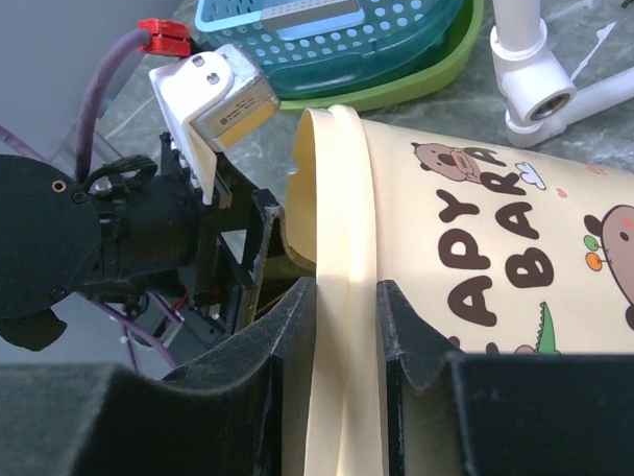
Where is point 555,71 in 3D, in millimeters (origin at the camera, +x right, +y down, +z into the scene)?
(149, -104, 266)

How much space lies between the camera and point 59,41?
0.589 metres

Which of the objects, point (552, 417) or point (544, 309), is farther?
point (544, 309)

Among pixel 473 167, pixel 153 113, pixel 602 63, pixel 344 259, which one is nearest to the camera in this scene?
pixel 344 259

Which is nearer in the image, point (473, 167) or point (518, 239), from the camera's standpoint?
point (518, 239)

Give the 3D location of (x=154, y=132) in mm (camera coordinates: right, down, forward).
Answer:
(-213, -141, 624)

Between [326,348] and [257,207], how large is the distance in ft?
0.398

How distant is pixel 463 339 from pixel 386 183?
0.216 feet

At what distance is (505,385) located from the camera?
31 mm

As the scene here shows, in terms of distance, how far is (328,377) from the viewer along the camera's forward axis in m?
0.140

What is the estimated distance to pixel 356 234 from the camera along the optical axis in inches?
6.07

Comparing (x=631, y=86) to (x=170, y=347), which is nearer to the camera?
(x=631, y=86)

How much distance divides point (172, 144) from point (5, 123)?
480 millimetres

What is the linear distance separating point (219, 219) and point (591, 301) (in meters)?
0.188

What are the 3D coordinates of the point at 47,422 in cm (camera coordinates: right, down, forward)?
(-1.9, 1.3, 3.4)

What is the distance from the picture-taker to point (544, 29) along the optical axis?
9.84 inches

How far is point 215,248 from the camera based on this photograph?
0.865 ft

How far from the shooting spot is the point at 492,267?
0.544 ft

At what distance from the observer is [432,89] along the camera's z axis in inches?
17.17

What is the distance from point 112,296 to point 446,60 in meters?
0.369

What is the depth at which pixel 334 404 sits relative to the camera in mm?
139

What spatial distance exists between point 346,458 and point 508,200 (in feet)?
0.403

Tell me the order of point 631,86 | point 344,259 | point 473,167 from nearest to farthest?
point 344,259 < point 473,167 < point 631,86
